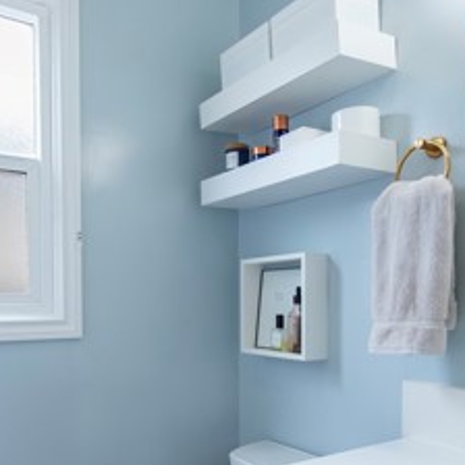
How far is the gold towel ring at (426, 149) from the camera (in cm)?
124.4
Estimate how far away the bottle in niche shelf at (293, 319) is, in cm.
160.9
